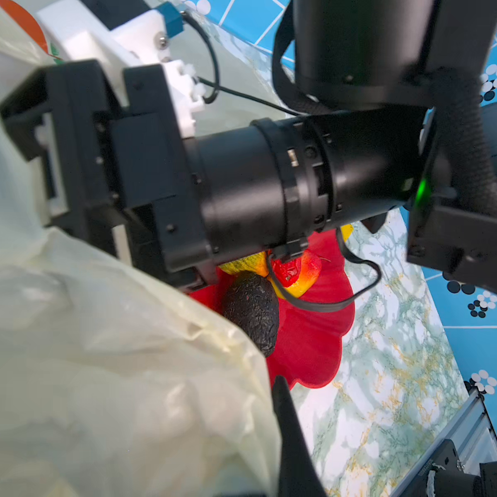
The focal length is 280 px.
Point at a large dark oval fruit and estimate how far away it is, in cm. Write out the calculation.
Pixel: (250, 304)
Edges: (232, 284), (277, 329)
Apparent span = √((277 − 232)² + (329 − 284)²) = 64 px
Real span ≈ 6.1 cm
Depth = focal length × real span ÷ apparent span = 280 × 6.1 ÷ 64 = 26.7 cm
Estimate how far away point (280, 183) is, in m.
0.109
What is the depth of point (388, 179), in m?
0.122
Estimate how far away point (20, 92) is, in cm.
8.0
